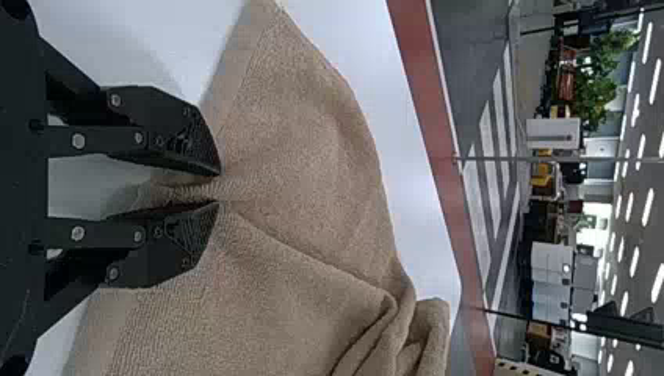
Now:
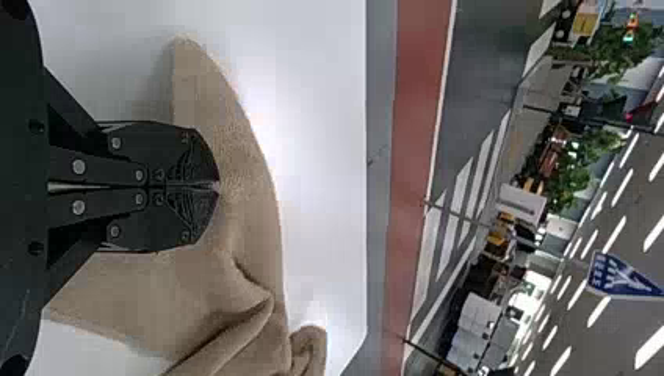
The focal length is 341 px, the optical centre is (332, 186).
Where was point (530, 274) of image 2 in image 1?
[587, 206]
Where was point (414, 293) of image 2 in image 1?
[477, 259]
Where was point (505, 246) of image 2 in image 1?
[552, 183]
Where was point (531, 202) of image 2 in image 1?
[564, 128]
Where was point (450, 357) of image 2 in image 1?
[536, 315]
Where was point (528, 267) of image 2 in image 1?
[583, 198]
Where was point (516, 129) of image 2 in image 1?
[520, 62]
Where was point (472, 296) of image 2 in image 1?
[537, 245]
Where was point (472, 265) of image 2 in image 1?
[525, 214]
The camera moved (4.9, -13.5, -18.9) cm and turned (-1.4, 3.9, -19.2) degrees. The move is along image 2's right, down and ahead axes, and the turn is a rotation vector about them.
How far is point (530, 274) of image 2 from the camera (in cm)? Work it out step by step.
Match in image 1: (587, 206)
Lens distortion: small
Corrected for the turn = (587, 206) rotated by (1.4, -3.9, 19.2) degrees = (534, 272)
Disparity in x = 534 − 530 = 4 px, too small to triangulate
Depth ≈ 896.8 cm
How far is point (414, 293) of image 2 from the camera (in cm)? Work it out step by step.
Match in image 1: (477, 259)
Lens distortion: small
Corrected for the turn = (477, 259) rotated by (1.4, -3.9, 19.2) degrees = (421, 287)
Disparity in x = 421 − 414 = 7 px, too small to triangulate
Depth ≈ 473.4 cm
